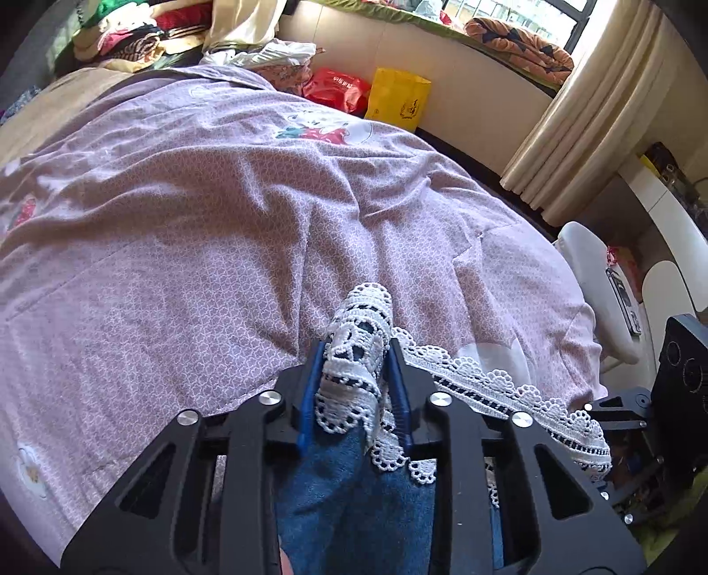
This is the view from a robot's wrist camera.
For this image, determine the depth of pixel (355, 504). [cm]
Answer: 8.0
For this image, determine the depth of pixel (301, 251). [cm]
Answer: 14.3
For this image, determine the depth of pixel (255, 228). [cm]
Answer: 14.7
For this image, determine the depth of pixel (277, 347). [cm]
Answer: 12.1
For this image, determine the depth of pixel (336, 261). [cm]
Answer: 14.8
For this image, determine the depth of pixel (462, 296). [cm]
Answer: 16.7
